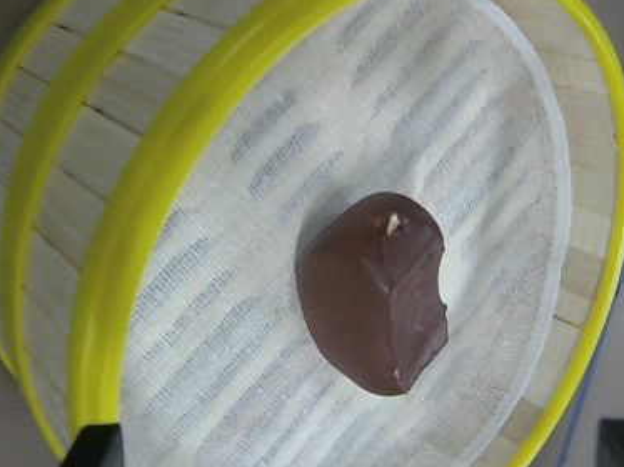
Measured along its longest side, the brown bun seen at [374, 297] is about 6.6cm.
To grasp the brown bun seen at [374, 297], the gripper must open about 4.6cm.
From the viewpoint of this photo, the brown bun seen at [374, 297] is 24.1cm away.
